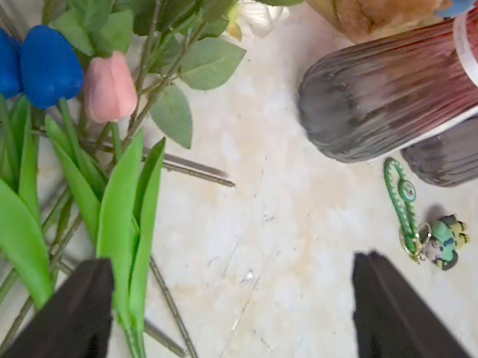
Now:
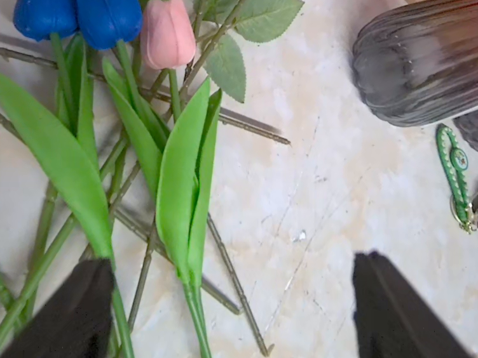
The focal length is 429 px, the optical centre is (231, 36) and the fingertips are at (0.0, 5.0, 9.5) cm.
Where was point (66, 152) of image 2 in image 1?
[7, 208]
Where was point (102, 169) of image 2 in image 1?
[45, 222]
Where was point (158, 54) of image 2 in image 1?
[99, 109]
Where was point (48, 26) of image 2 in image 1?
out of view
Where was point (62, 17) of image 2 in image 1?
[6, 79]
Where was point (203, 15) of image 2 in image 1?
[148, 68]
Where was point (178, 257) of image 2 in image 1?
[119, 304]
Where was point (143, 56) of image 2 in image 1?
[87, 111]
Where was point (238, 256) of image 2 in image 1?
[184, 299]
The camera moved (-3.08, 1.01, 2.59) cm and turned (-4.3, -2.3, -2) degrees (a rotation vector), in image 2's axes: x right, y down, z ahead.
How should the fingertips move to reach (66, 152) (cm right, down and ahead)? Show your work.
Same point in image 1: (7, 208)
Lens distortion: small
Corrected for the turn = (7, 208) rotated by (4.3, 2.3, 2) degrees = (29, 162)
Shift in x = 29 - 66 = -37 px
Pixels from centre = 29 - 231 = -202 px
Depth = (focal length · move right - pixels from centre · move ahead) / shift = (429 · (-3.08) - (-202) · 2.59) / (-37) = (-1321.32 - (-523.18)) / (-37) = -798.14 / (-37) = 21.6 cm
Right of the camera ≈ -8.3 cm
Down from the camera ≈ 5.5 cm
Offset = (right, down, depth) - fingertips = (-8.3, 5.5, 21.6) - (0.0, 5.0, 9.5) = (-8.3, 0.5, 12.1) cm
Is that point where the fingertips would close? no
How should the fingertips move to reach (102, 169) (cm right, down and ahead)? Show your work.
Same point in image 1: (45, 222)
Lens distortion: small
Corrected for the turn = (45, 222) rotated by (4.3, 2.3, 2) degrees = (64, 176)
Shift in x = 64 - 102 = -38 px
Pixels from centre = 64 - 231 = -167 px
Depth = (focal length · move right - pixels from centre · move ahead) / shift = (429 · (-3.08) - (-167) · 2.59) / (-38) = (-1321.32 - (-432.53)) / (-38) = -888.79 / (-38) = 23.4 cm
Right of the camera ≈ -7.0 cm
Down from the camera ≈ 6.8 cm
Offset = (right, down, depth) - fingertips = (-7.0, 6.8, 23.4) - (0.0, 5.0, 9.5) = (-7.0, 1.8, 13.9) cm
Is that point where the fingertips would close? no
